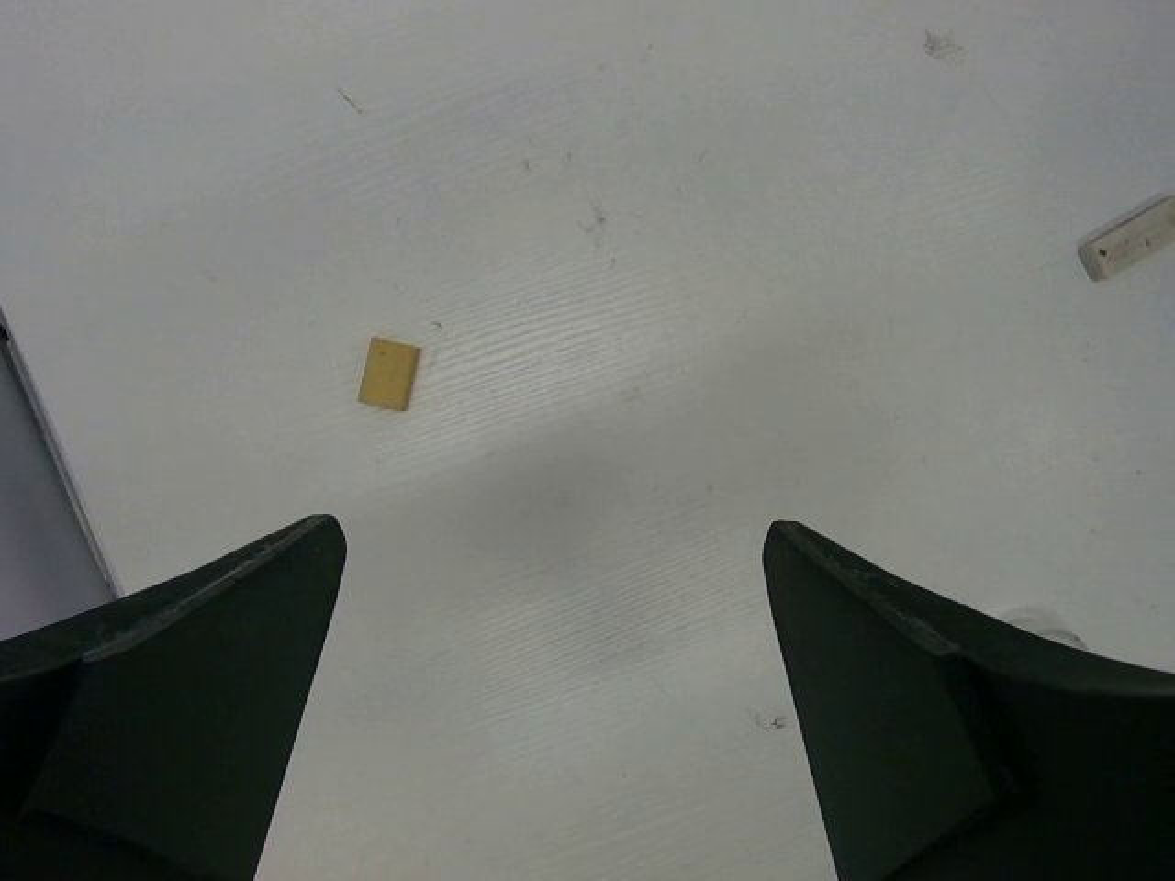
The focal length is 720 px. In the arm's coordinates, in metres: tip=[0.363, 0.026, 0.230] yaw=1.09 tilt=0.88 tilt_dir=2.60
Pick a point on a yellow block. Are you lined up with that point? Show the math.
Yellow block: at (390, 373)
Spot straight below the gripper: (541, 481)
Offset right in the picture ≈ -0.073 m
Offset up in the picture ≈ 0.052 m
Picture right, in the arm's axes = (cos(yaw), sin(yaw)) = (cos(1.09), sin(1.09)) = (0.462, 0.887)
Picture up, in the arm's axes = (-sin(yaw), cos(yaw)) = (-0.887, 0.462)
Move = offset right × picture right + offset up × picture up = -0.073 × (0.462, 0.887) + 0.052 × (-0.887, 0.462) = (-0.080, -0.041) m
Goal = tip + move = (0.363, 0.026) + (-0.080, -0.041) = (0.283, -0.015) m
Length of the move = √((-0.080)² + (-0.041)²) = 0.090 m
Lined up (within 0.02 m)? 0.090 ≥ 0.02, so no
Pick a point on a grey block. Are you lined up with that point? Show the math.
Grey block: at (1126, 237)
Spot straight below the gripper: (541, 481)
Offset right in the picture ≈ 0.298 m
Offset up in the picture ≈ 0.125 m
Picture right, in the arm's axes = (cos(yaw), sin(yaw)) = (cos(1.09), sin(1.09)) = (0.462, 0.887)
Picture up, in the arm's axes = (-sin(yaw), cos(yaw)) = (-0.887, 0.462)
Move = offset right × picture right + offset up × picture up = 0.298 × (0.462, 0.887) + 0.125 × (-0.887, 0.462) = (0.027, 0.322) m
Goal = tip + move = (0.363, 0.026) + (0.027, 0.322) = (0.390, 0.348) m
Length of the move = √(0.027² + 0.322²) = 0.323 m
Lined up (within 0.02 m)? 0.323 ≥ 0.02, so no
